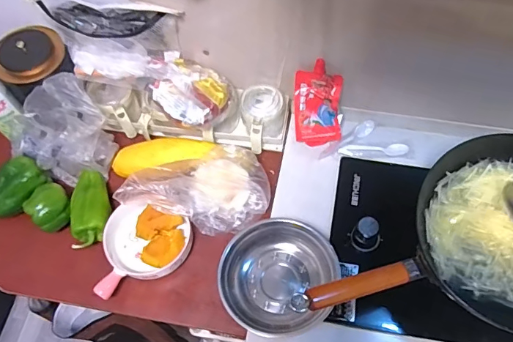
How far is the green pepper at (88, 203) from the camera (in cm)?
77.5
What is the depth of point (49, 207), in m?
0.739
